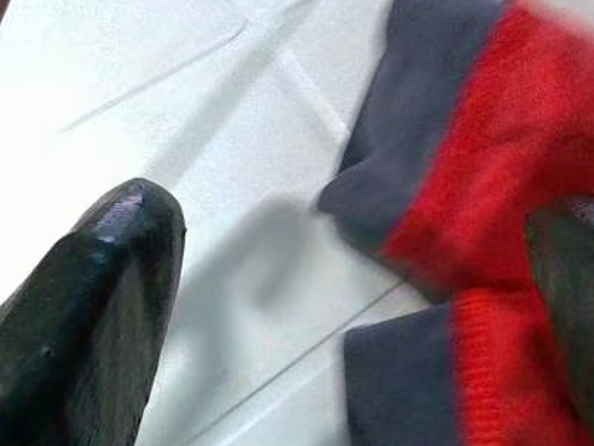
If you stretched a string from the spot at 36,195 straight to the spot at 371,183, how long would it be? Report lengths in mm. roughly 96 millimeters
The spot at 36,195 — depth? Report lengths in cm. It's 17.0 centimeters away.
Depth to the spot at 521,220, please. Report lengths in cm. The camera is 11.6 centimeters from the spot at 521,220.
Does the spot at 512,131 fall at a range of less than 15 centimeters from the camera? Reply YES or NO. YES
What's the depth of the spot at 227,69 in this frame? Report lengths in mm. Depth: 194 millimeters.
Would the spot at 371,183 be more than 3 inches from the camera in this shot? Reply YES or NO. YES
